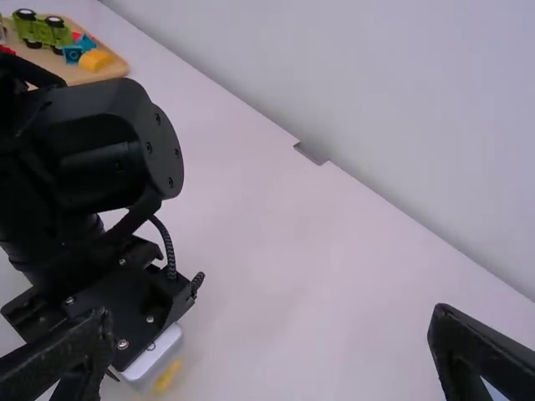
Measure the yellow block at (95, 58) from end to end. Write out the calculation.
Physical size: about 5.6 cm
Opposite edges: (82, 68), (106, 52)
Apparent size = sqrt((106 - 82)^2 + (68 - 52)^2) = 29 px
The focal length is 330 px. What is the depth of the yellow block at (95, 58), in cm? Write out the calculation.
Distance from the camera = focal length * physical size / apparent size = 330 * 5.6 / 29 = 63.7 cm
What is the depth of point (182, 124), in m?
0.568
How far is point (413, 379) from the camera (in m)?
0.358
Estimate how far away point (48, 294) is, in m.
0.214
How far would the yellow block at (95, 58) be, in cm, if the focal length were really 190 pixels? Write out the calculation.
Distance from the camera = focal length * physical size / apparent size = 190 * 5.6 / 29 = 36.7 cm
